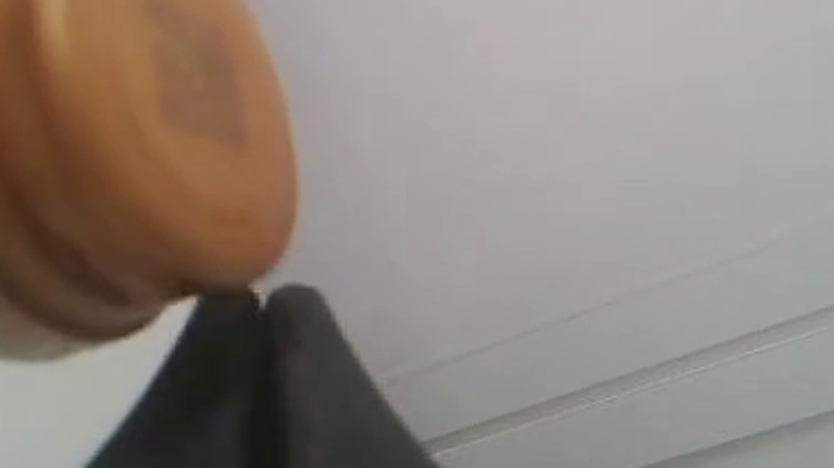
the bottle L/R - Left.
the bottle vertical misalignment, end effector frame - Up: 3.0 cm.
